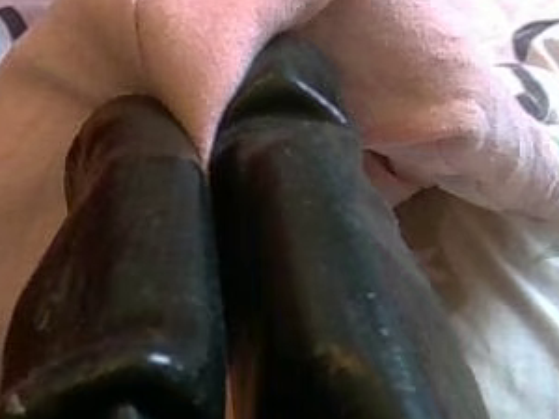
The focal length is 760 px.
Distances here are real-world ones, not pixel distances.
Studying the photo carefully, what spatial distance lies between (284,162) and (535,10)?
0.347 m

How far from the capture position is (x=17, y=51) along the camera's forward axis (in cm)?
10.7

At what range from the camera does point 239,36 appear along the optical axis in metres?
0.080

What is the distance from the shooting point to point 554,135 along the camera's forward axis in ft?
1.064

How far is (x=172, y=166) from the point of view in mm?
66

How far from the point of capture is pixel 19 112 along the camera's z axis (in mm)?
108

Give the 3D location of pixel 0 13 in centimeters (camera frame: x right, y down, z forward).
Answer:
(-13.2, -9.3, 33.8)

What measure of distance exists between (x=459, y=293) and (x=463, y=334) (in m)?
0.018

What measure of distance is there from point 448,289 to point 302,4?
0.873 feet

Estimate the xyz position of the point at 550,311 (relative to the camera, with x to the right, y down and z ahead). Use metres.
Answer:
(0.116, 0.044, 0.338)

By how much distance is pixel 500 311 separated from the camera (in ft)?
1.097

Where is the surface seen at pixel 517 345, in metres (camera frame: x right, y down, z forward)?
(0.100, 0.058, 0.331)

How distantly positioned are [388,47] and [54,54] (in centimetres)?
4.6

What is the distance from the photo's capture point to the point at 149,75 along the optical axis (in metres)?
0.081

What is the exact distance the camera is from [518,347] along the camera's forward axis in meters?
0.331

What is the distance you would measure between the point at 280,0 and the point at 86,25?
0.080ft

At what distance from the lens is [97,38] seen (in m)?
0.089
